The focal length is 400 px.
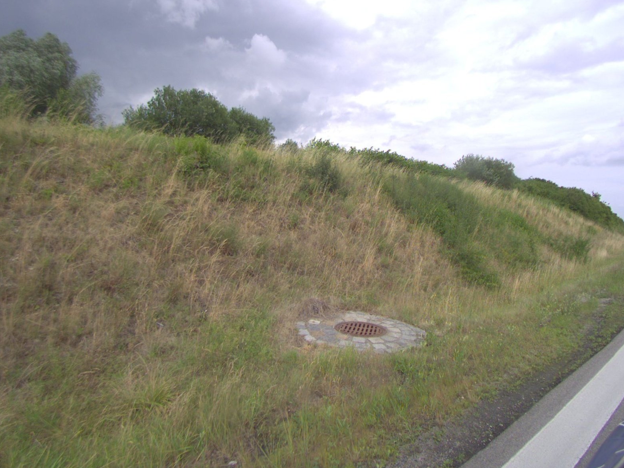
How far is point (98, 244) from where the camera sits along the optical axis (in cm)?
621

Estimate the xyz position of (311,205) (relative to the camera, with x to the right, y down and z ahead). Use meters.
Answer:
(-0.02, -0.75, 10.74)

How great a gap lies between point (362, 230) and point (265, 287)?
15.2 feet

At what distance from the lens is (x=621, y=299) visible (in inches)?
343

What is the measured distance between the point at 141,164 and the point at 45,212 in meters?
2.89

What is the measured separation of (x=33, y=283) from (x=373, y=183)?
11108 mm

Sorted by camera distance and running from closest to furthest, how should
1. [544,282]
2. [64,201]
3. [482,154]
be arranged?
1. [64,201]
2. [544,282]
3. [482,154]

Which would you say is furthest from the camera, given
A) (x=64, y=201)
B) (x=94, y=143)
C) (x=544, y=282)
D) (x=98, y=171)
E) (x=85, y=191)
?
(x=544, y=282)

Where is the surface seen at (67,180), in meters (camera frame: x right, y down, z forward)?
(-4.34, -0.91, 7.02)

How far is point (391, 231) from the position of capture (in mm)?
11255

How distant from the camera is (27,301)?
4.84 metres

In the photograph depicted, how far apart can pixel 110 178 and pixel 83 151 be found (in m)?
0.99

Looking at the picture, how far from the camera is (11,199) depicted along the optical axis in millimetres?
6208

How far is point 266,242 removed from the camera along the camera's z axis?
7655 millimetres

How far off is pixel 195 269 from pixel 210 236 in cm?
102

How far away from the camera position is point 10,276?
16.6ft

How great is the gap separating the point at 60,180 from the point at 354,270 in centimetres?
587

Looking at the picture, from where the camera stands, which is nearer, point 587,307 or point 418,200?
point 587,307

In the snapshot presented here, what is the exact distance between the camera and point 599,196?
226 feet

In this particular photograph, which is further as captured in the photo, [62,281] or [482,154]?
[482,154]

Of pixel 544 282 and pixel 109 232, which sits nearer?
pixel 109 232

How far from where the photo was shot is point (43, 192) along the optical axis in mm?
6615

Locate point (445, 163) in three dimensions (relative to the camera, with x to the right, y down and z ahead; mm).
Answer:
(13064, -6655, 38451)
